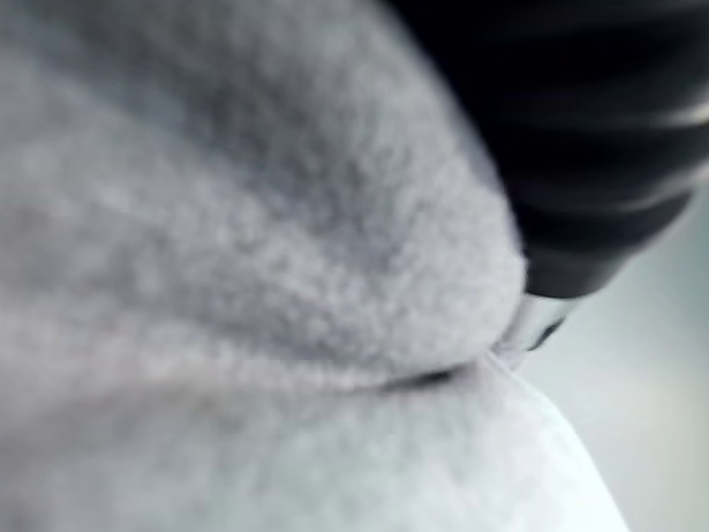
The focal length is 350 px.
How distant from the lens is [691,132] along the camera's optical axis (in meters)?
0.08

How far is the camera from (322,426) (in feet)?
0.20

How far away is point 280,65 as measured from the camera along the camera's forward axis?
50 mm

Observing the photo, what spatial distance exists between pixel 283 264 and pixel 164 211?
0.02 meters

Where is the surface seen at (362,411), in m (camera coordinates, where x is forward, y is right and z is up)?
(0.070, 0.002, -0.030)

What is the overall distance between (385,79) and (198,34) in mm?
38

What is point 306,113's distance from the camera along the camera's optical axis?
0.184 feet

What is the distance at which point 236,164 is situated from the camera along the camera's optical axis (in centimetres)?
5.3

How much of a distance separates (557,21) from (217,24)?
6.1 centimetres

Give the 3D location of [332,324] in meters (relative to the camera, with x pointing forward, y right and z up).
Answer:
(0.070, -0.005, -0.012)

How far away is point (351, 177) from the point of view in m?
0.07

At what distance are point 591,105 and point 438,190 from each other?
0.04m

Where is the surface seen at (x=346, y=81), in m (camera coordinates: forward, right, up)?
(0.056, -0.001, 0.029)

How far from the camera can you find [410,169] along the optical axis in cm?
7.0

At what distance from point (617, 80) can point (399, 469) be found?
0.09 metres

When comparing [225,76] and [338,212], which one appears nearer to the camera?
[225,76]

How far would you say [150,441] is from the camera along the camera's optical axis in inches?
1.64

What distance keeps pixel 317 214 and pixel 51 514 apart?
0.05 metres

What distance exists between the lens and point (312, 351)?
7.0 centimetres

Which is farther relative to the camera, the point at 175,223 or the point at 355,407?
the point at 355,407

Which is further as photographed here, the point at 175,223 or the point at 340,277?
the point at 340,277
